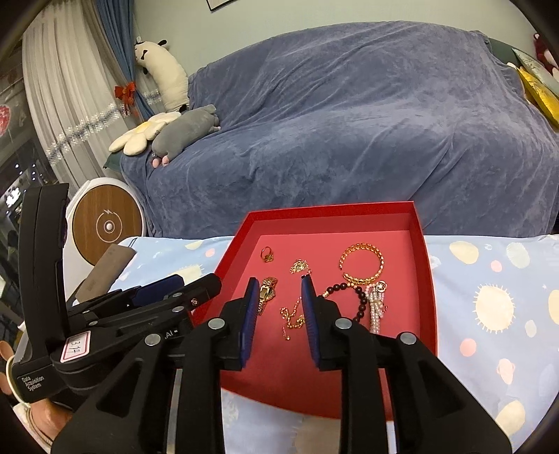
Which one is less deep in the scene, the spot at pixel column 320, row 383 or the spot at pixel column 168, row 352?
The spot at pixel column 168, row 352, I think.
How much extra distance from the camera does the spot at pixel column 255, row 194 have compared with the spot at pixel column 445, row 257 in mm? Roughly is fine.
My estimate is 582 mm.
Would the spot at pixel column 193, row 302 be more than 190 mm from the camera in this shot? Return a boolean.
False
Find the distance between the spot at pixel column 278, row 273 and the spot at pixel column 193, row 302. Report lengths in mm. Roughly is fine.
162 mm or so.
Judging from the image, how far is the spot at pixel column 445, row 257 from the spot at pixel column 336, row 347 in mm? Roughly is fine.
Approximately 238 mm.
How far is the spot at pixel column 336, row 347 from me, looking through this camera in mm? Roughly is fine.
69 mm.
